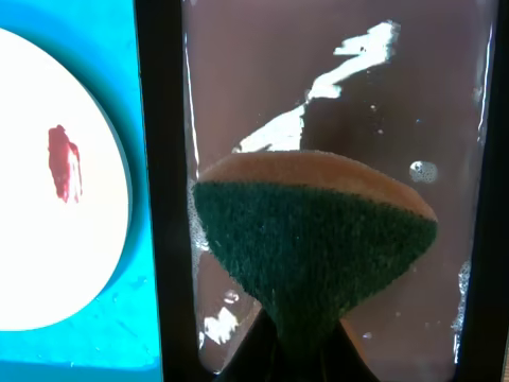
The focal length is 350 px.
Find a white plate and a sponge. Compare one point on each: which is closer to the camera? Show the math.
White plate: at (40, 243), depth ≈ 22.5 cm
Sponge: at (318, 227), depth ≈ 6.7 cm
Comparison: 6.7 < 22.5
Closer: sponge
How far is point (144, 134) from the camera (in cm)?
17.2
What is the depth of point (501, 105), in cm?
18.4
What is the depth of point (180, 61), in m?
0.196
